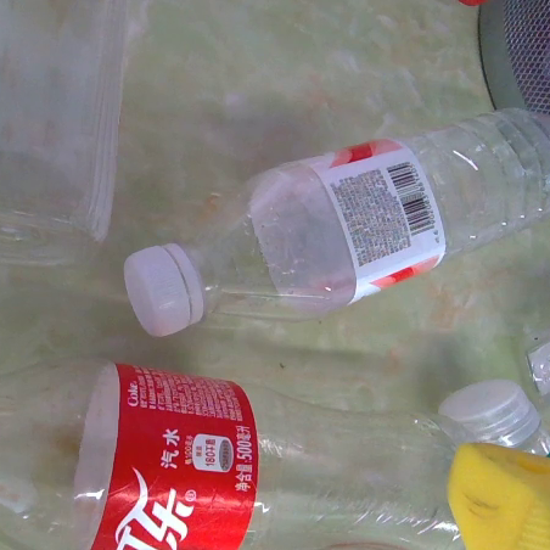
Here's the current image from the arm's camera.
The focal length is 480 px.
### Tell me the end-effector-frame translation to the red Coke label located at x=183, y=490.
Left: 0.008 m, down: 0.046 m and forward: 0.022 m

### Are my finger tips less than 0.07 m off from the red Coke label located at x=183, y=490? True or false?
True

